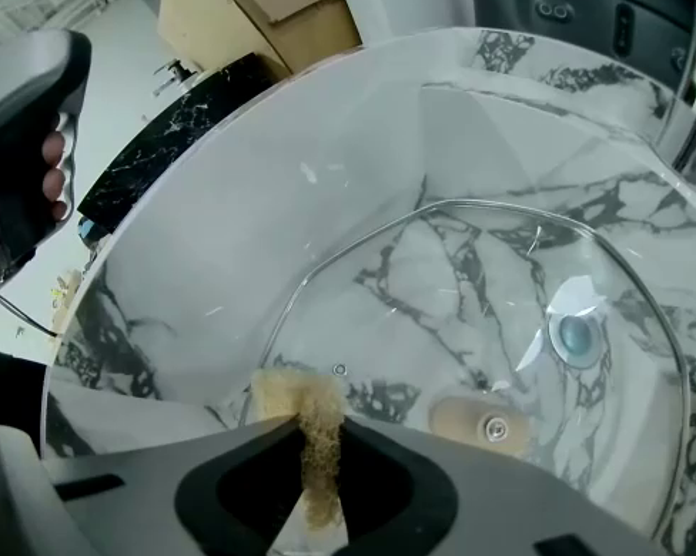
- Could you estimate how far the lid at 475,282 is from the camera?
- 18.4 cm
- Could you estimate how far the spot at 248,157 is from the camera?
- 9.3 cm
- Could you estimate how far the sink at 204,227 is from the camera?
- 9.3 cm
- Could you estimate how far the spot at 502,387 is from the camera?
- 13.4 cm
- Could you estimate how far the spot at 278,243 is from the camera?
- 13.2 cm
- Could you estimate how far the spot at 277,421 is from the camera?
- 8.4 cm
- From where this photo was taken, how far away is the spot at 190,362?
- 11.8 cm
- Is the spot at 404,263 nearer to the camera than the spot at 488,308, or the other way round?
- The spot at 488,308
